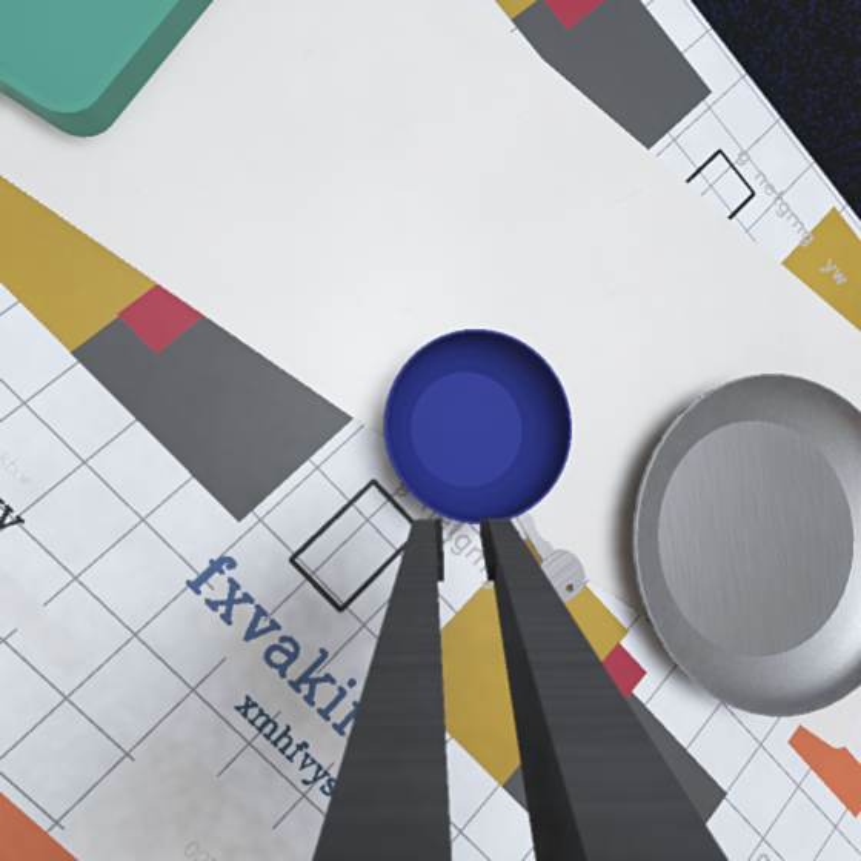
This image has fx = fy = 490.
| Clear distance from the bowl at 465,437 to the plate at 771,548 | 4.6 centimetres |
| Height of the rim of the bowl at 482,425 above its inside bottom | 2.2 centimetres |
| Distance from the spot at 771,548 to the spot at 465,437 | 18.2 centimetres |
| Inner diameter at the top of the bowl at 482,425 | 8.2 centimetres |
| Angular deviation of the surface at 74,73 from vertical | 90° |
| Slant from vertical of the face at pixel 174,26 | 0° |
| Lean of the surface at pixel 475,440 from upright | 90° |
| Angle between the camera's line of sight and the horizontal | 77° |
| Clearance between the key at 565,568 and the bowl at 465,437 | 1.4 centimetres |
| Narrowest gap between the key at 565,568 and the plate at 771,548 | 2.3 centimetres |
